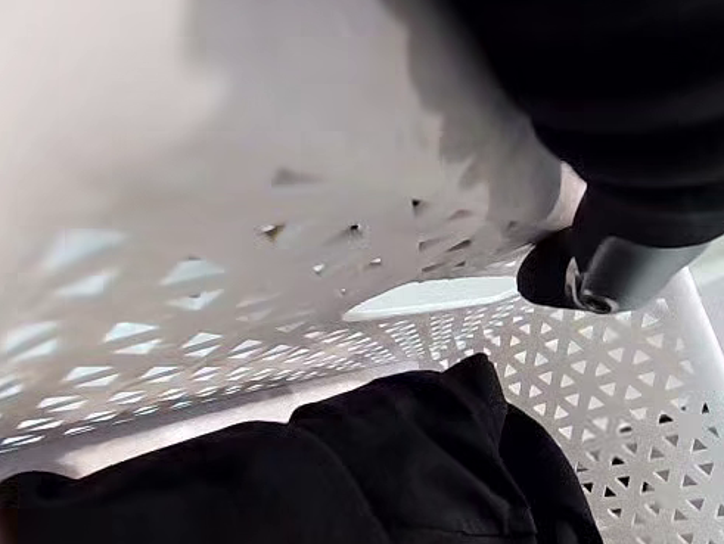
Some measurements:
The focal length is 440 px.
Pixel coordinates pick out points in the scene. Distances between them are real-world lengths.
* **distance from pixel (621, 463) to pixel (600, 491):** 1.8 cm
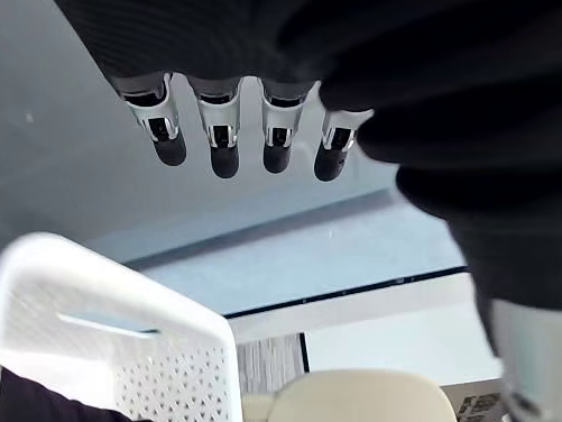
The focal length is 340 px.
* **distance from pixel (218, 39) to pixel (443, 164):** 5.5 cm
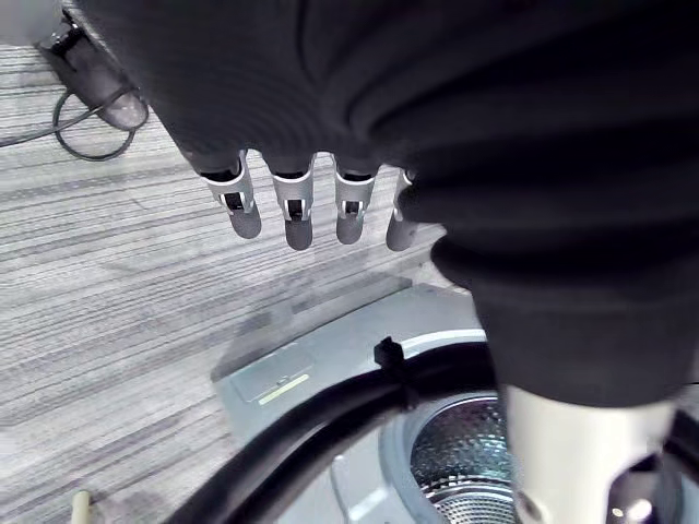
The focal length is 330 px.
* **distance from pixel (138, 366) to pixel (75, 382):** 8.5 cm
